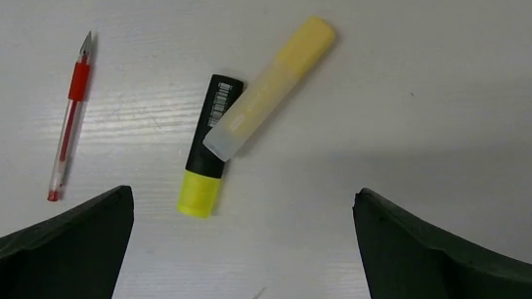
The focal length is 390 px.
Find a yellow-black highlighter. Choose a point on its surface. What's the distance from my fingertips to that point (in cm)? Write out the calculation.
Where the fingertips would meet: pixel (241, 196), depth ≈ 14.9 cm
Yellow-black highlighter: pixel (203, 166), depth ≈ 27.7 cm
Ahead = object depth - fingertip depth = 27.7 - 14.9 = 12.8 cm
Right of the fingertips ≈ -3.2 cm
Down from the fingertips ≈ -0.5 cm
Distance = sqrt(ahead^2 + right^2 + down^2) = sqrt(12.8^2 + (-3.2)^2 + (-0.5)^2) = 13.2 cm
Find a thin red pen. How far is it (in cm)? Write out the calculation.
Location: (70, 125)
Opposite edges: (55, 201), (90, 31)
Size in the image = sqrt((90 - 55)^2 + (201 - 31)^2) = 174 px
Actual size ≈ 13.7 cm
Depth = focal length * actual size / size in the image = 390 * 13.7 / 174 = 30.7 cm
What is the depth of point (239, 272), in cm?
29.7
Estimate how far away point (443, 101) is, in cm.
26.9
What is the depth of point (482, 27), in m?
0.26
